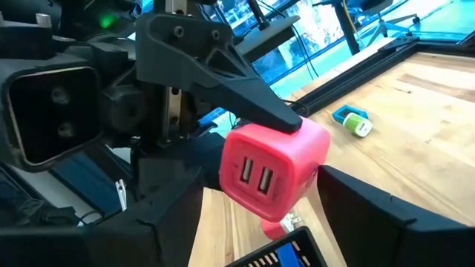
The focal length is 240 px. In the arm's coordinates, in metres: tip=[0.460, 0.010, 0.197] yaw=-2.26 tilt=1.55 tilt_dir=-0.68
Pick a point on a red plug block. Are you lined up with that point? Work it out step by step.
Red plug block: pixel (272, 159)
Spot straight below the gripper: (265, 174)
Offset right in the image ≈ 0.009 m
Offset up in the image ≈ -0.019 m (measured in the arm's xy plane; from this camera angle, the point appears above the landing spot)
Image right, in the arm's axes = (cos(yaw), sin(yaw)) = (cos(-2.26), sin(-2.26)) = (-0.636, -0.772)
Image up, in the arm's axes = (-sin(yaw), cos(yaw)) = (0.772, -0.636)
Move = offset right · image right + offset up · image up = 0.009 · (-0.636, -0.772) + (-0.019) · (0.772, -0.636) = (-0.020, 0.005) m
Goal = tip + move = (0.460, 0.010) + (-0.020, 0.005) = (0.440, 0.015) m
Length of the move = √((-0.020)² + 0.005²) = 0.021 m
Lined up (within 0.02 m)? 0.021 ≥ 0.02, so no
